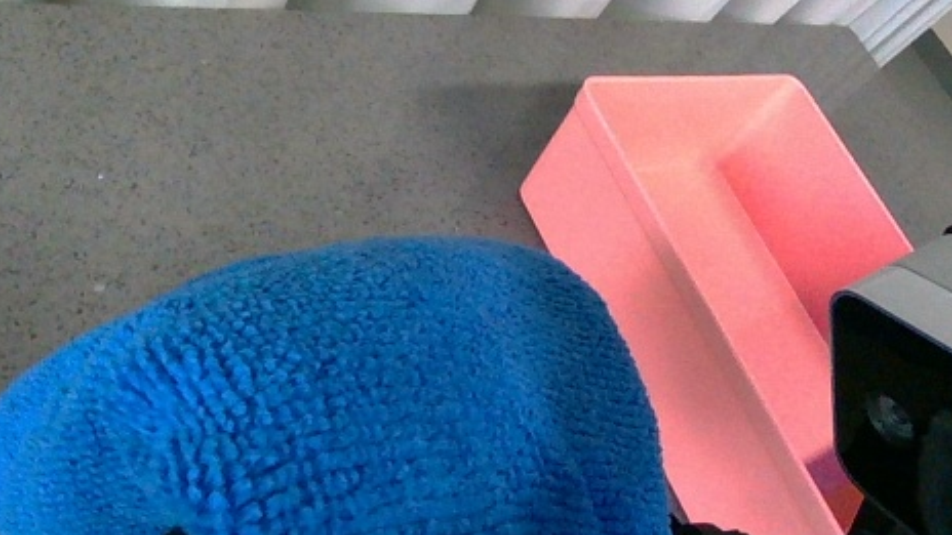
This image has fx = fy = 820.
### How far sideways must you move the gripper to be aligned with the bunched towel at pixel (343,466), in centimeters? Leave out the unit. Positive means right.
-3

